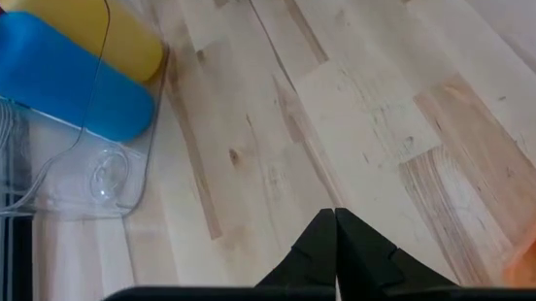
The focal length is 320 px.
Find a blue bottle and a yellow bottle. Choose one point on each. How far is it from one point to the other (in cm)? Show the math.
Blue bottle: at (50, 76), depth: about 26.2 cm
Yellow bottle: at (69, 7), depth: about 28.2 cm
Difference in the image plane: about 6.8 cm
Depth difference = 28.2 - 26.2 = 2.0 cm
Straight-line distance = sqrt(difference in the image plane^2 + depth difference^2) = sqrt(6.8^2 + 2.0^2) = 7.1 cm
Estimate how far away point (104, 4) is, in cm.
30.6
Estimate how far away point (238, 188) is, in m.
0.299
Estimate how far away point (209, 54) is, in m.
0.365
